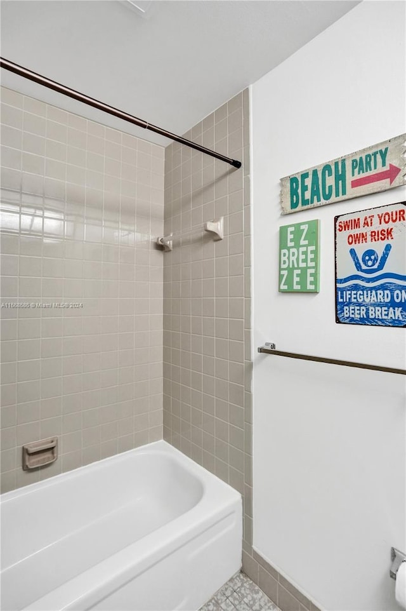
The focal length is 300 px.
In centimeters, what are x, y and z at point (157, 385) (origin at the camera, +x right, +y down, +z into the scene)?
(-31, 54, 202)

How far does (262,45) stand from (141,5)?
48 centimetres

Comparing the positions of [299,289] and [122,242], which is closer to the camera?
[299,289]

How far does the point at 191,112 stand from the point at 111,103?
43cm

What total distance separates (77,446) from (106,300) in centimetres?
84

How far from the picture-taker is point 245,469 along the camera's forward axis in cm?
146

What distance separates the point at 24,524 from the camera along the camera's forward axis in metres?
1.44

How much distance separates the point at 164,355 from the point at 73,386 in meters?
0.59

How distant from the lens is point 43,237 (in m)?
1.58

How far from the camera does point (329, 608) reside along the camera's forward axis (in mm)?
1135

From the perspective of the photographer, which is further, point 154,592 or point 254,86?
point 254,86

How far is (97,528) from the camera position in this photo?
63.4 inches

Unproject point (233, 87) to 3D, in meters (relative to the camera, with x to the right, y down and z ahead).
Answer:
(0.15, -1.05, 1.45)

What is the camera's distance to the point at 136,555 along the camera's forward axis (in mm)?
1090

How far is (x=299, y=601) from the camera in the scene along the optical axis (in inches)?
47.9

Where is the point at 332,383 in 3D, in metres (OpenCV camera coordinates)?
(0.48, 0.29, 1.12)

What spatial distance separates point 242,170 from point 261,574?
190 centimetres

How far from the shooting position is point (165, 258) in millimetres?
2035

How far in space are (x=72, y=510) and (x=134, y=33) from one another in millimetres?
2224

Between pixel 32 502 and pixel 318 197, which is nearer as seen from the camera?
pixel 318 197

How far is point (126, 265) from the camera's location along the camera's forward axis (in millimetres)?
1879

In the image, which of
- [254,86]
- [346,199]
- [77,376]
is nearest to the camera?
[346,199]

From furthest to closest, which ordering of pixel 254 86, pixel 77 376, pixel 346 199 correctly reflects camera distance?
1. pixel 77 376
2. pixel 254 86
3. pixel 346 199
